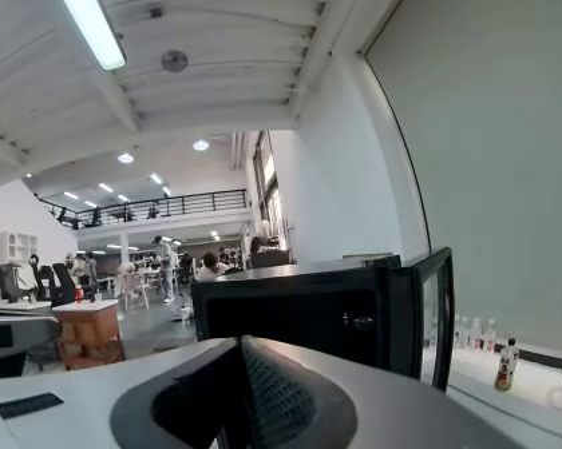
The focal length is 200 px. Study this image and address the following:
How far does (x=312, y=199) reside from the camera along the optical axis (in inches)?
103.38

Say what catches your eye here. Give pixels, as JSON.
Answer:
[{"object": "fridge", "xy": [303, 314]}]

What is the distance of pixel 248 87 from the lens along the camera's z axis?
2.215m

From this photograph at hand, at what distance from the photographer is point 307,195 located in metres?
2.756

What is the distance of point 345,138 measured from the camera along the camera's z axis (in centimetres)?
176.6

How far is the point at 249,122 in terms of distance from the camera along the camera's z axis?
2.500m

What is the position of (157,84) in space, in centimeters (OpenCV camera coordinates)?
(-127.9, -158.7, 172.0)

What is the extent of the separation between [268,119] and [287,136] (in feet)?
2.312

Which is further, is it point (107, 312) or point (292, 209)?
point (292, 209)

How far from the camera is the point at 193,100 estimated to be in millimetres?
2160

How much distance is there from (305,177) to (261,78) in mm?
1354

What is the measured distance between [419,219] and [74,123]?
379.0cm

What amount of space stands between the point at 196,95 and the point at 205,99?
0.469 ft

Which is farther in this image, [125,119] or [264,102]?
[264,102]

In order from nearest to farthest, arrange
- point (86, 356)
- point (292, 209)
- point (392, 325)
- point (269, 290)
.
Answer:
point (392, 325), point (269, 290), point (86, 356), point (292, 209)

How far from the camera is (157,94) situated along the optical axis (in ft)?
6.034

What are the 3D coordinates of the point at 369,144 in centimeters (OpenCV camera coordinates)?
(68.5, -59.8, 148.1)

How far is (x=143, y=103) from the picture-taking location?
1.881 meters
